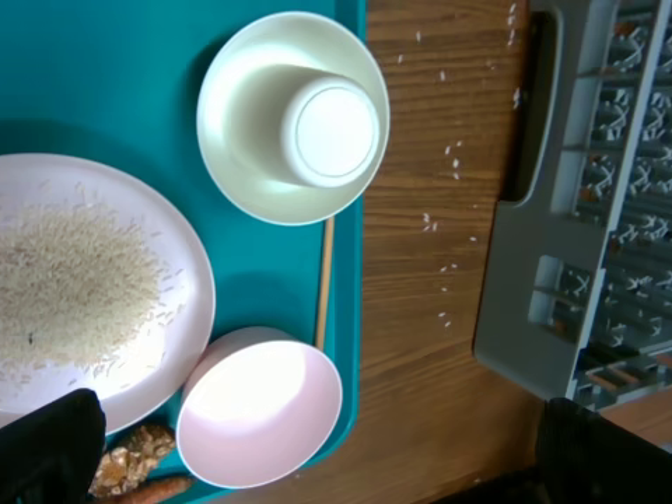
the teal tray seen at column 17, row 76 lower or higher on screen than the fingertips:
higher
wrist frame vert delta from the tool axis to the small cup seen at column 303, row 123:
3 cm up
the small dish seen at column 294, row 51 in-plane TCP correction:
2 cm left / 6 cm up
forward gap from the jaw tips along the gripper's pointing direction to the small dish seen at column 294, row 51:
21 cm
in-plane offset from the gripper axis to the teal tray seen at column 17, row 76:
16 cm left / 5 cm up
